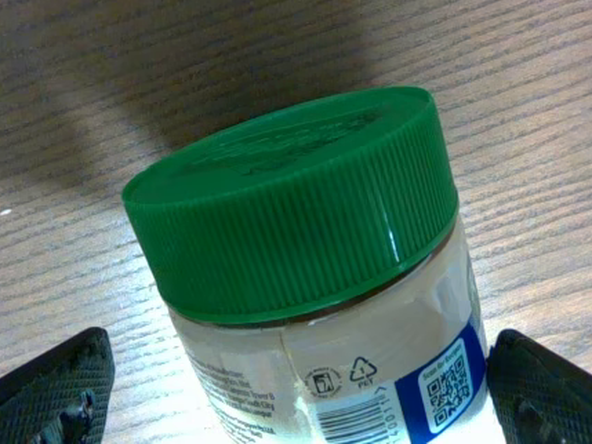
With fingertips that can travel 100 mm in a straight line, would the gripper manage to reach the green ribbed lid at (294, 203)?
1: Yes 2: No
1
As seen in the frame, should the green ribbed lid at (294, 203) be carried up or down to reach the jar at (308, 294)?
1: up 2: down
2
